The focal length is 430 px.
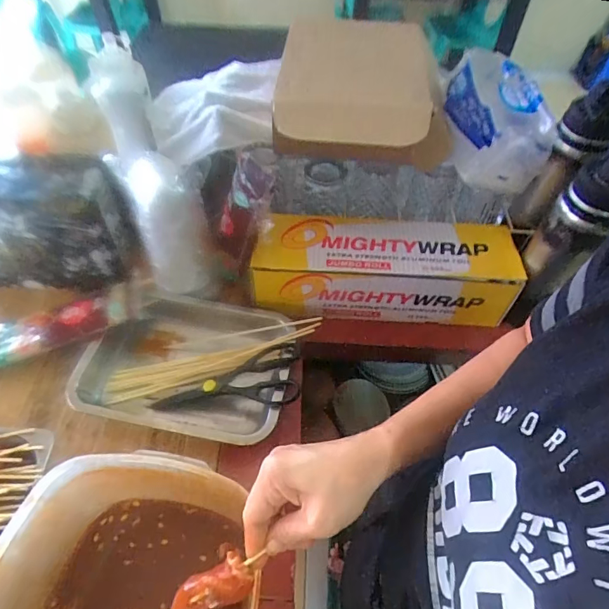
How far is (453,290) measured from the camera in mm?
583

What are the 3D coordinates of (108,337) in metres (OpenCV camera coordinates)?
(-0.261, 0.043, 0.572)

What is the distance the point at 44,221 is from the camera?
552 mm

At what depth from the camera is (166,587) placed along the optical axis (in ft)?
1.387

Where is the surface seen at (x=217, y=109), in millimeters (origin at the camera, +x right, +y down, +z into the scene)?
(-123, -274, 605)

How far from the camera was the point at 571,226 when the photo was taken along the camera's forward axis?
0.499m

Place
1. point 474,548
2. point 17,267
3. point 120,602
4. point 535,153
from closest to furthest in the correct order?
point 474,548 < point 120,602 < point 535,153 < point 17,267

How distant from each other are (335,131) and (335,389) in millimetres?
690

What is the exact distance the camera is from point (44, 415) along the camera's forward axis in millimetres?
544

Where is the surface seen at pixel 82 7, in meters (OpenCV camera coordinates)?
(-1.088, -1.454, 2.106)

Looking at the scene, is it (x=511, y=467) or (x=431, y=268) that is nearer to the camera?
(x=511, y=467)

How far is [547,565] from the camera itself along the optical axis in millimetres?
195

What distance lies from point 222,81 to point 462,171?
44.4 cm

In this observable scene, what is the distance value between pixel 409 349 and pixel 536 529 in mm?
433

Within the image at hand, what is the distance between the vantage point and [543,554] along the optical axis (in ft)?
0.651

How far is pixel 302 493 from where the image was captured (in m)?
0.313

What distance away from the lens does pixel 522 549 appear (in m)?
0.205

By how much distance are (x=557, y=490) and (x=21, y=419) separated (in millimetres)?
585

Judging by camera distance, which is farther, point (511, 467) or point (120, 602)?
point (120, 602)

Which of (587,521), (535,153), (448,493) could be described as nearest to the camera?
(587,521)

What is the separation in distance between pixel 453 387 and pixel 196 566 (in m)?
0.314

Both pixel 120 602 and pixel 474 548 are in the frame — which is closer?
pixel 474 548

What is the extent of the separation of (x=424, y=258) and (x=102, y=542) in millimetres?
499
